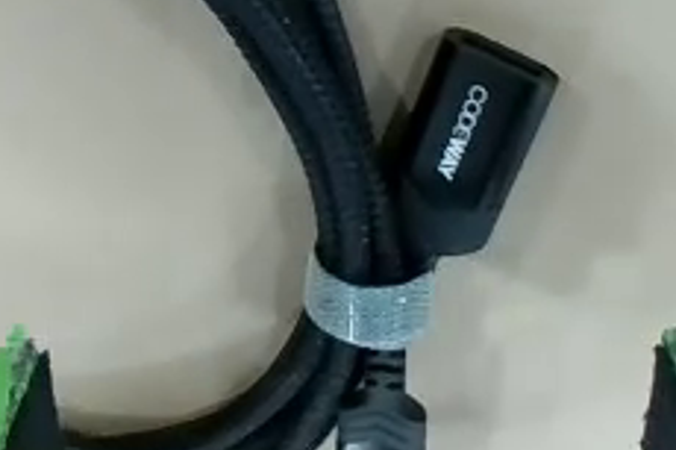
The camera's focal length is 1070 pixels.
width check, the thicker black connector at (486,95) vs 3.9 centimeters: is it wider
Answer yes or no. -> No
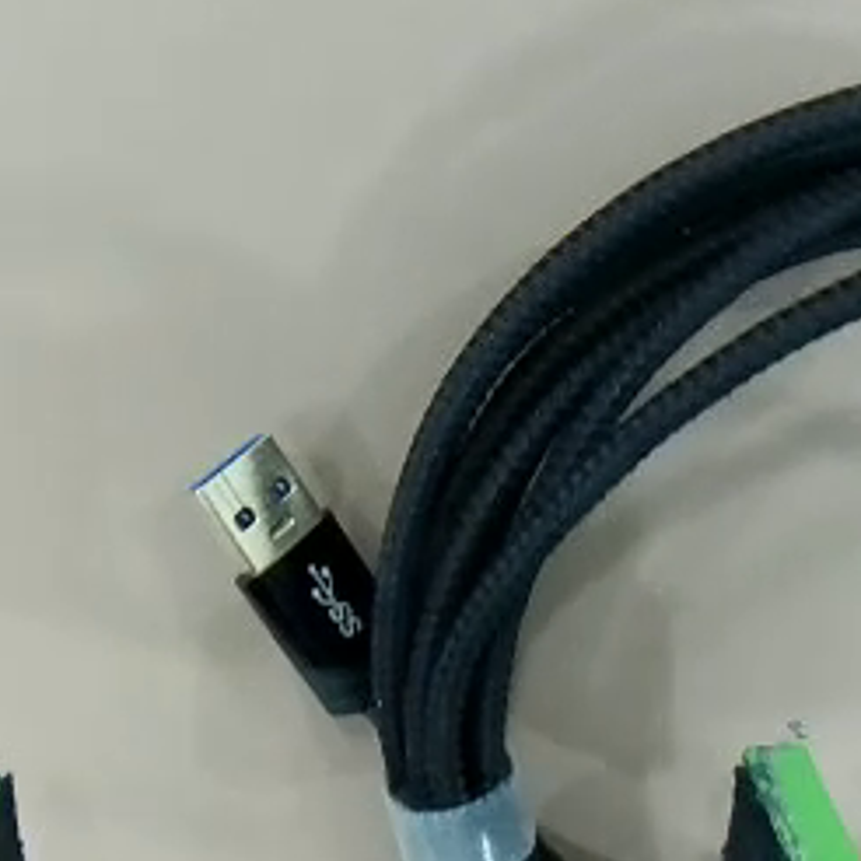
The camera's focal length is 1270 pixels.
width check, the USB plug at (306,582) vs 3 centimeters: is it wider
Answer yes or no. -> No
